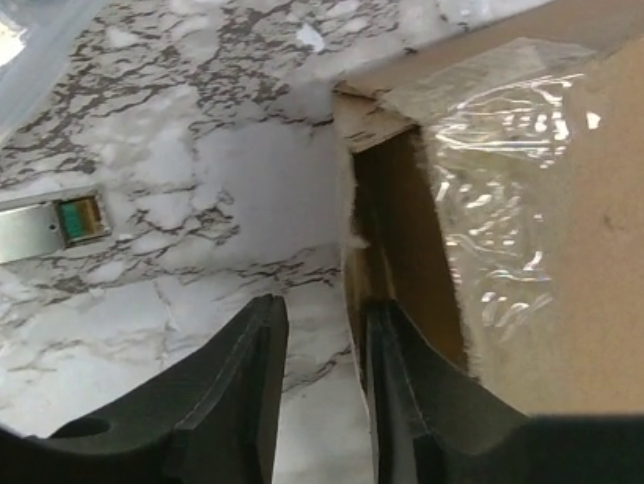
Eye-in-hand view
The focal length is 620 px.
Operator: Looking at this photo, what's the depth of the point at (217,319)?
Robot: 186 mm.
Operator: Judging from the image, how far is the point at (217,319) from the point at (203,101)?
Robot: 64 mm.
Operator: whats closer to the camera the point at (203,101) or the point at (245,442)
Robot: The point at (245,442).
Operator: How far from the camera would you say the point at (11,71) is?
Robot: 117 mm.
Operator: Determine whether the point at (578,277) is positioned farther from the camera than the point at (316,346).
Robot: Nope.
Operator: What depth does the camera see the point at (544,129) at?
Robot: 139 mm.
